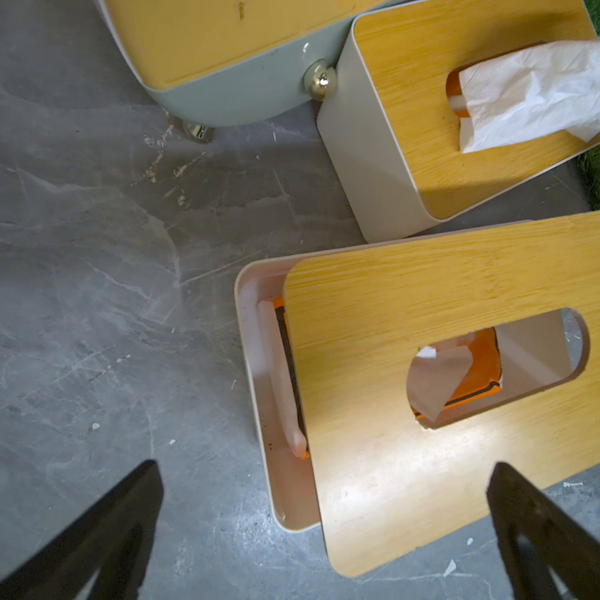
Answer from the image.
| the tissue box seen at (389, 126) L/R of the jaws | Right |
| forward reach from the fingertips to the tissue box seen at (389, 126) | 6 inches |
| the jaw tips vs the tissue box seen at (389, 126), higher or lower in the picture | Lower |
